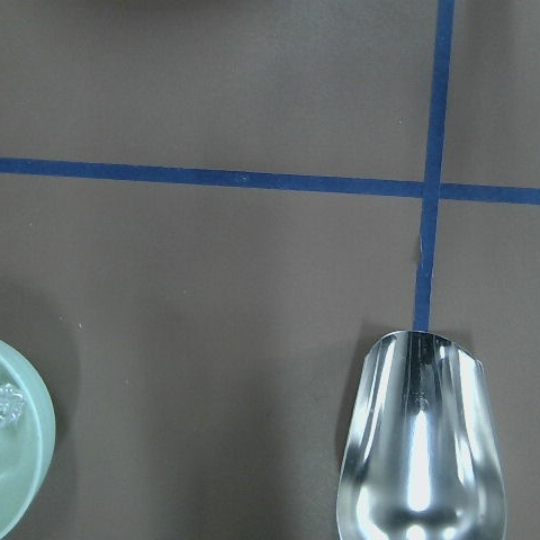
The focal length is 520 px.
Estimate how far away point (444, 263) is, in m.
0.330
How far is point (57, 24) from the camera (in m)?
0.336
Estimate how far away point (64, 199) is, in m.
0.339
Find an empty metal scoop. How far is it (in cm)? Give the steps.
Position in the image: (422, 451)
Endpoints: (348, 435), (494, 435)
Size in the image = 494 - 348 = 146 px
Real size: about 8.8 cm
Depth = focal length * real size / size in the image = 520 * 8.8 / 146 = 31.3 cm
